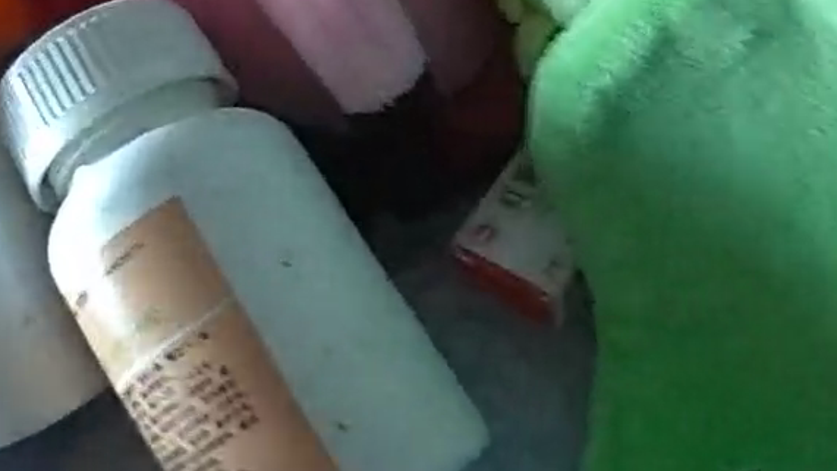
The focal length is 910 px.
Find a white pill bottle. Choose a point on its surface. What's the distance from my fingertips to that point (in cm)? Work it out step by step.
Where the fingertips would meet: at (330, 464), depth ≈ 12.9 cm
White pill bottle: at (285, 388), depth ≈ 13.2 cm
Forward = object depth - fingertip depth = 13.2 - 12.9 = 0.3 cm
Right of the fingertips ≈ -0.7 cm
Down from the fingertips ≈ -1.1 cm
Distance = √(forward² + right² + down²) = √(0.3² + (-0.7)² + (-1.1)²) = 1.3 cm
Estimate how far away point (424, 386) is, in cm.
13.9
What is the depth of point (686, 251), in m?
0.151
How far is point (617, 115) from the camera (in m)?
0.146
